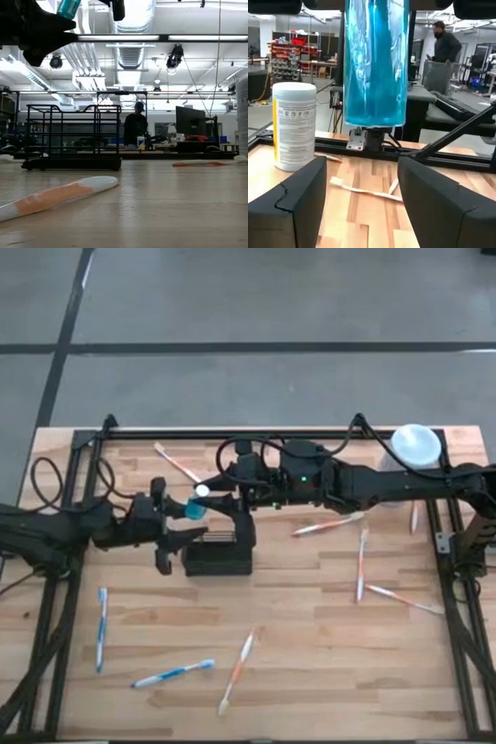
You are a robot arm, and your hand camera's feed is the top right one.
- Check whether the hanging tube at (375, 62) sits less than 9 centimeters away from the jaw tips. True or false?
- True.
